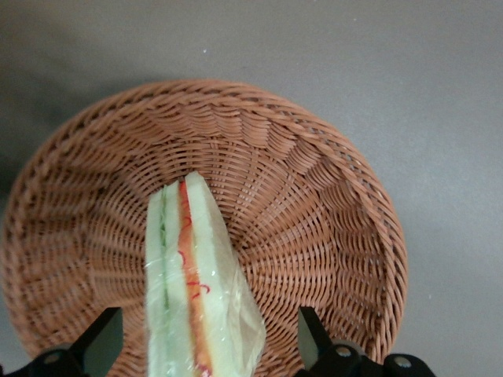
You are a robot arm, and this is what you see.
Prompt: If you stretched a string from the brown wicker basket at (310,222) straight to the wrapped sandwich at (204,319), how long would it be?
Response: The distance is about 11.8 centimetres.

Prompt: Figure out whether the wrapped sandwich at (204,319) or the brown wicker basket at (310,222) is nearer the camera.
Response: The wrapped sandwich, it seems.

